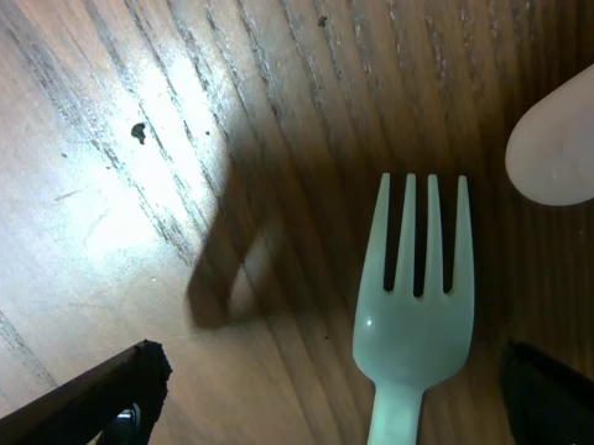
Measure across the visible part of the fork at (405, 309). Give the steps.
Actual size ~ 2.4 cm
Edge pixels: (357, 307), (473, 313)
Size in pixels = sqrt((473 - 357)**2 + (313 - 307)**2) = 116 px
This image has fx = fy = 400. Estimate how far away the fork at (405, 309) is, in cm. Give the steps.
Depth = focal length * actual size / size in pixels = 400 * 2.4 / 116 = 8.3 cm
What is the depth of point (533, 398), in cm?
7.8
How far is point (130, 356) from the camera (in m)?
0.08
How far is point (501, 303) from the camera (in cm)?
9.4
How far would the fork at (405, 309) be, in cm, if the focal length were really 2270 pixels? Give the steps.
Depth = focal length * actual size / size in pixels = 2270 * 2.4 / 116 = 47.0 cm
